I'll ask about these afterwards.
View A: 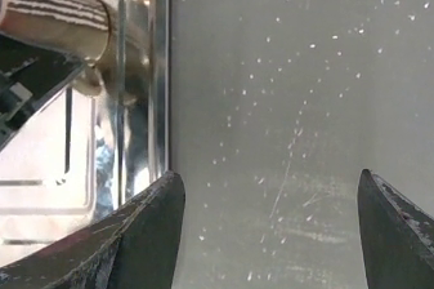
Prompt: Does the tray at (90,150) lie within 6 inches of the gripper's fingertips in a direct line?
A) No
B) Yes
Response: A) No

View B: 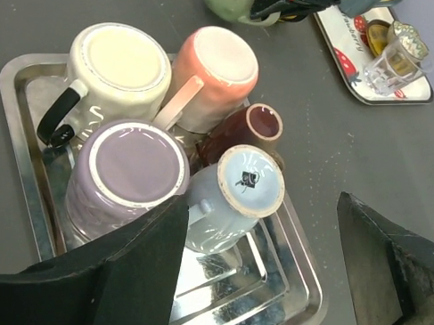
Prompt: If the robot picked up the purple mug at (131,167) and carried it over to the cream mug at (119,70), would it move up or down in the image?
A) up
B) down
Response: A) up

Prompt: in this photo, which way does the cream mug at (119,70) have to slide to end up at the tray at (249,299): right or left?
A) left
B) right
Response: B) right

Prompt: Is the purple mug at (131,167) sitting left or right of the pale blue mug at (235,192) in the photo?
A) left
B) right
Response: A) left

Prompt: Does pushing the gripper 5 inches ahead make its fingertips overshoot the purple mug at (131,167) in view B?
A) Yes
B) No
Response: A) Yes

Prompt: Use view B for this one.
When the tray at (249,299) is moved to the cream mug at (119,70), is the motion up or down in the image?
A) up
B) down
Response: A) up

